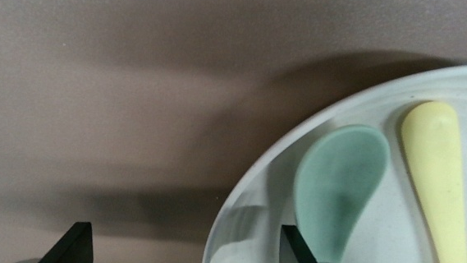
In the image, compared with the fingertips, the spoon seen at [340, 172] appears higher.
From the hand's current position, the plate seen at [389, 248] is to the right.
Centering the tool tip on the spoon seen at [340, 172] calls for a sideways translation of 67 mm to the right.
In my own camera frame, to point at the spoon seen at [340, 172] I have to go up.
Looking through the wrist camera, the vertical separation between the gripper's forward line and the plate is 4 mm down.
